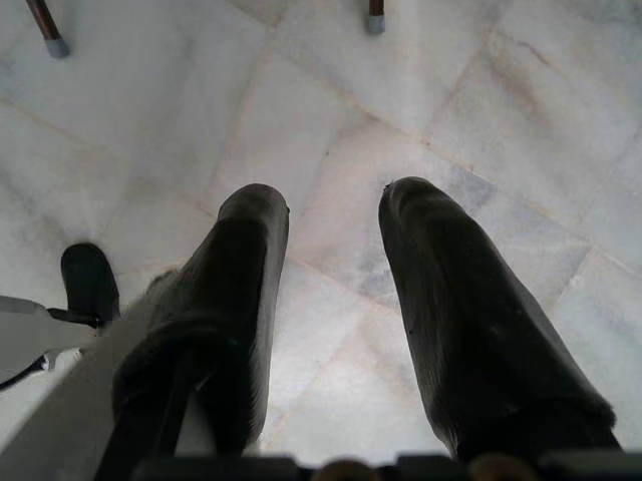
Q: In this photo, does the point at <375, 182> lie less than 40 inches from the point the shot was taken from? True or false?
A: true
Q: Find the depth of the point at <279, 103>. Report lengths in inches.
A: 25.1 inches
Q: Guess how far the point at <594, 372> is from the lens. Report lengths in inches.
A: 27.5 inches
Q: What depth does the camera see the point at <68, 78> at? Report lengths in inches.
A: 24.6 inches
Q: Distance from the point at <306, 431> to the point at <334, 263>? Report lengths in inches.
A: 11.5 inches
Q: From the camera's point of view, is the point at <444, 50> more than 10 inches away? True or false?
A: true
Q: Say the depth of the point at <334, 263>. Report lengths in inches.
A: 25.8 inches
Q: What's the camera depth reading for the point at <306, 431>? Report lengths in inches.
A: 26.9 inches
